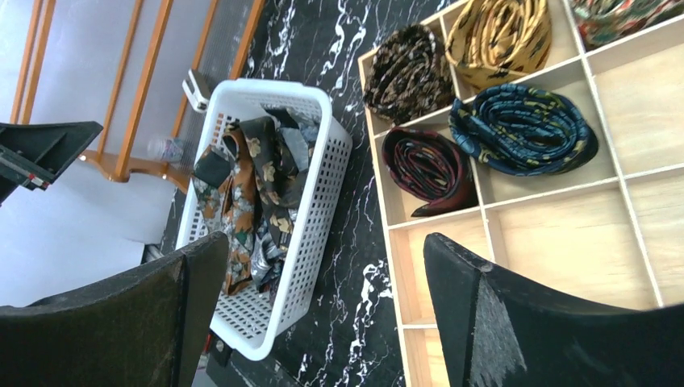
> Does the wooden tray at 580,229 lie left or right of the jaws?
right
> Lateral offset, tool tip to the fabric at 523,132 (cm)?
right 17.4 centimeters
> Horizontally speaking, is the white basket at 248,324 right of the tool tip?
no
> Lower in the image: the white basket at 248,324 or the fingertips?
the white basket at 248,324
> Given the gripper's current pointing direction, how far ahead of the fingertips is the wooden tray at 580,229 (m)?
0.098 meters
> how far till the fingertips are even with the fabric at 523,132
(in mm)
162 millimeters
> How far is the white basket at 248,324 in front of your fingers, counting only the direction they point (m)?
0.096 meters
